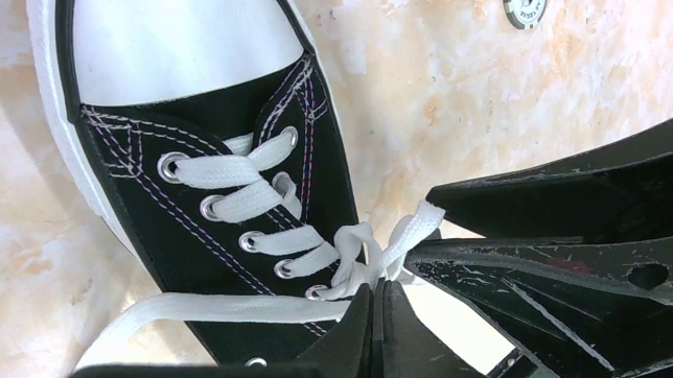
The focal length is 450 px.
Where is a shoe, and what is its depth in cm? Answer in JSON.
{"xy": [190, 113], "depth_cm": 12.7}
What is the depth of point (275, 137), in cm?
14.7
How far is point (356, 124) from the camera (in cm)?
21.2
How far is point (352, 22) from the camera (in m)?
0.197
